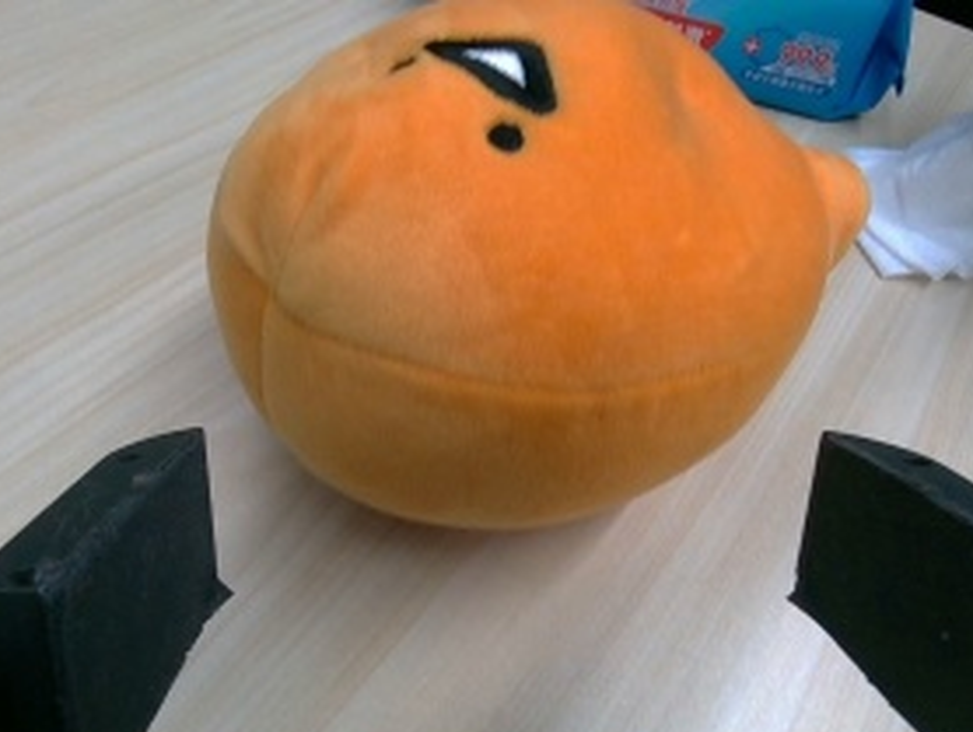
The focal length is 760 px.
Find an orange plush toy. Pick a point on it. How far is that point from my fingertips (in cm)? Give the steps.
Where the fingertips would meet: at (505, 471), depth ≈ 11.4 cm
Orange plush toy: at (530, 236), depth ≈ 11.6 cm
Forward = object depth − fingertip depth = 11.6 − 11.4 = 0.2 cm
Right of the fingertips ≈ 0.4 cm
Down from the fingertips ≈ -3.6 cm
Total distance = √(forward² + right² + down²) = √(0.2² + 0.4² + (-3.6)²) = 3.6 cm
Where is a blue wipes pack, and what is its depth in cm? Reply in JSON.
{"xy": [810, 54], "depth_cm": 31.7}
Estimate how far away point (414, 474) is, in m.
0.136
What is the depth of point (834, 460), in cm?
8.8
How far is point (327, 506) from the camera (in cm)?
19.2
